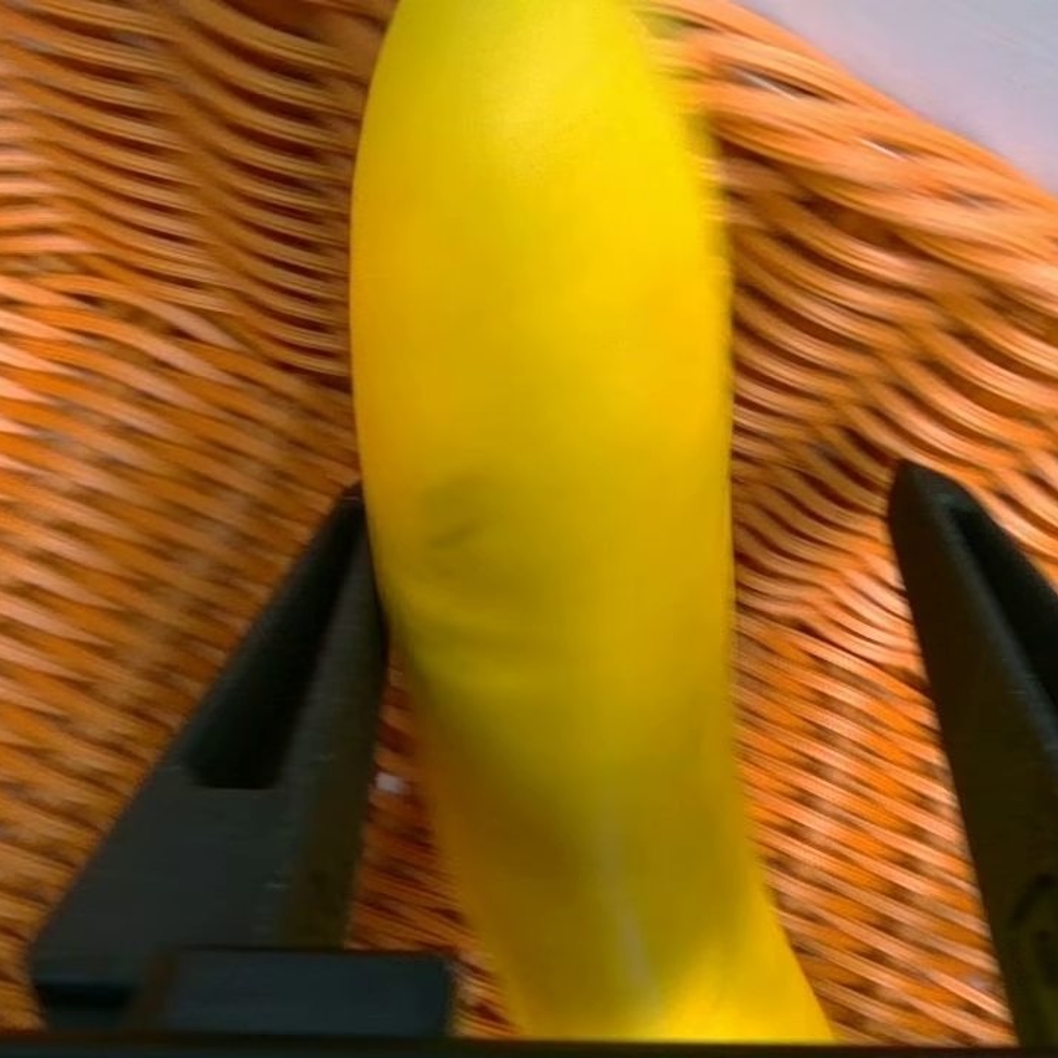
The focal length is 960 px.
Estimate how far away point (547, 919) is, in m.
0.114
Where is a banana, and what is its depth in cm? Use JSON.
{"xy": [541, 443], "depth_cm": 8.9}
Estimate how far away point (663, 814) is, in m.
0.109
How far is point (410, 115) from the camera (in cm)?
8.2
